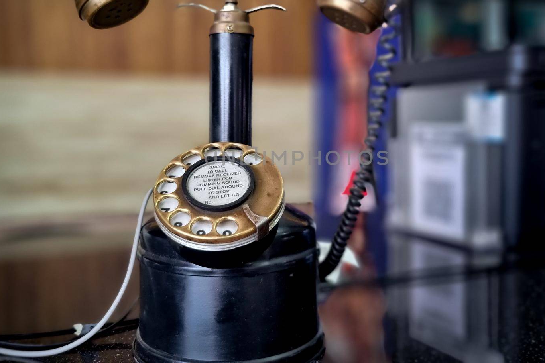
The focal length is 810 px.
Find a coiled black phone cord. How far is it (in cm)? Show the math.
Pixel: (369, 143)
Opposite edges: (323, 279), (398, 1)
Size in the image = sqrt((398 - 323)^2 + (279 - 1)^2) = 288 px
True size: about 20.7 cm
Depth = focal length * true size / size in the image = 810 * 20.7 / 288 = 58.2 cm
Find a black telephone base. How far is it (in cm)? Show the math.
Pixel: (230, 308)
Opposite edges: (139, 326), (315, 293)
Size in the image = sqrt((315 - 139)^2 + (326 - 293)^2) = 179 px
True size: about 10.7 cm
Depth = focal length * true size / size in the image = 810 * 10.7 / 179 = 48.4 cm
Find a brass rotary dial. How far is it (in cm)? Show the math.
Pixel: (218, 197)
Opposite edges: (154, 206), (284, 188)
Size in the image = sqrt((284 - 154)^2 + (206 - 188)^2) = 131 px
True size: about 7.8 cm
Depth = focal length * true size / size in the image = 810 * 7.8 / 131 = 48.2 cm
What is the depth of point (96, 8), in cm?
50.4
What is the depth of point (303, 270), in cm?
49.8
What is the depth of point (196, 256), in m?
0.473
